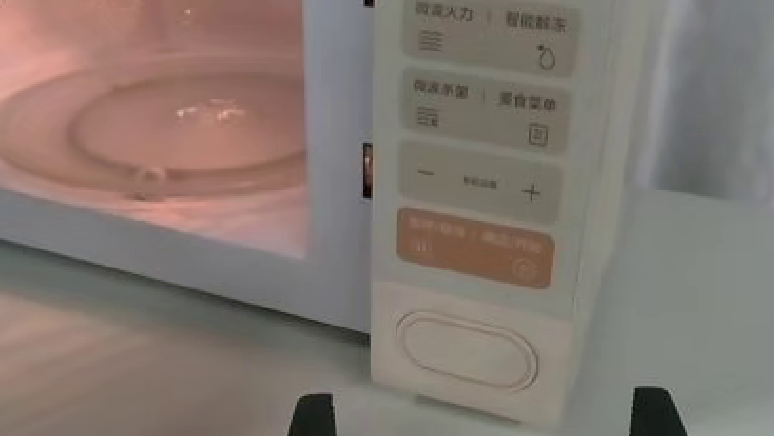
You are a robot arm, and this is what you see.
Input: Work out how long the button @ (445, 345) is. No need to be exact.
Output: The span of the button @ (445, 345) along its longest direction is 56 mm.
Input: Find the depth of the button @ (445, 345). No need to be exact.
Output: The button @ (445, 345) lies at roughly 293 mm from the camera.
